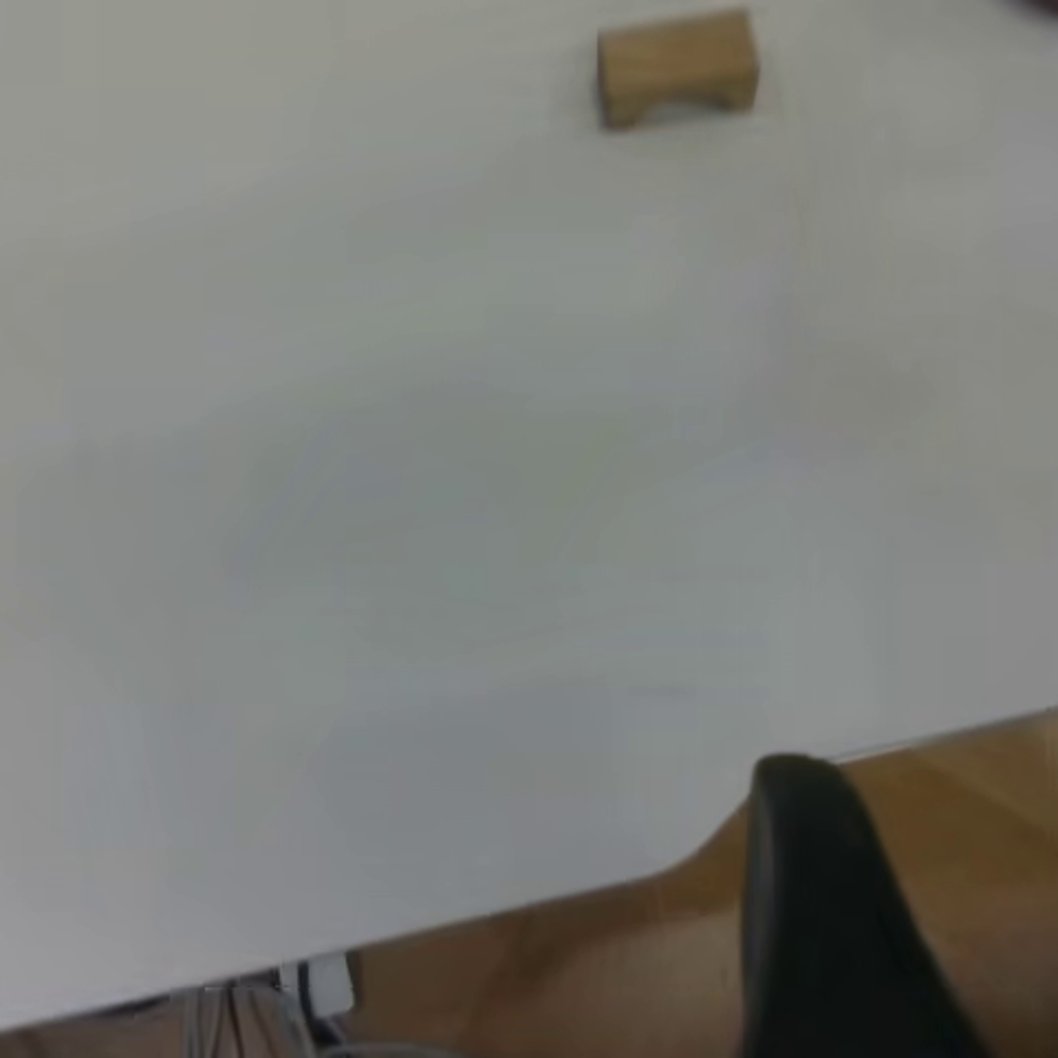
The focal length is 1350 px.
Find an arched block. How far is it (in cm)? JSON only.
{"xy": [679, 67], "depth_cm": 55.2}
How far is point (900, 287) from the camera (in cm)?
54.5
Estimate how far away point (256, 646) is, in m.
0.515
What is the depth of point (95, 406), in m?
0.554
